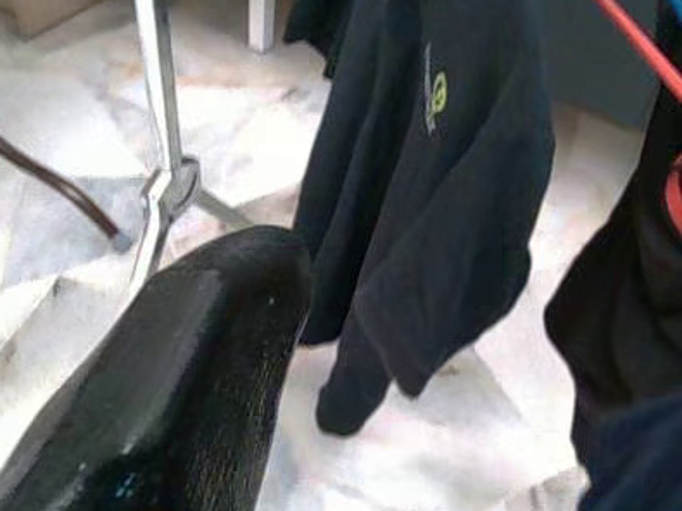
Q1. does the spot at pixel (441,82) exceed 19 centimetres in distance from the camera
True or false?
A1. True.

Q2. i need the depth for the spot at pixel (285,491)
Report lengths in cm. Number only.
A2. 88.0

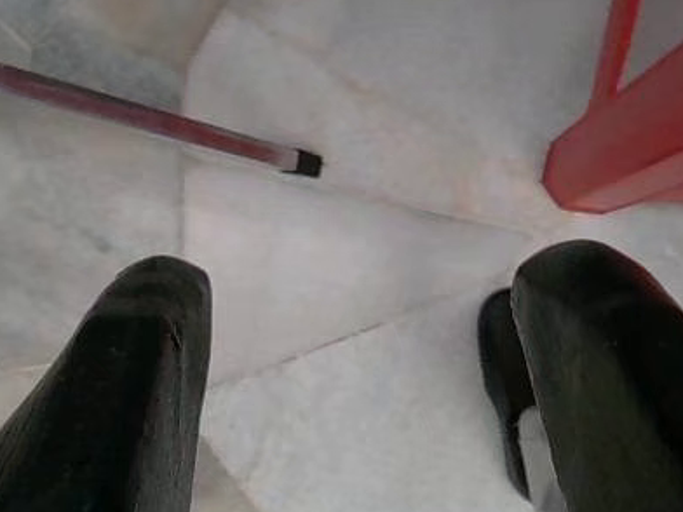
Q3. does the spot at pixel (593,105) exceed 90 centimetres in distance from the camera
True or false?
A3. False.

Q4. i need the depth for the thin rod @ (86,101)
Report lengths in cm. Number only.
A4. 48.7

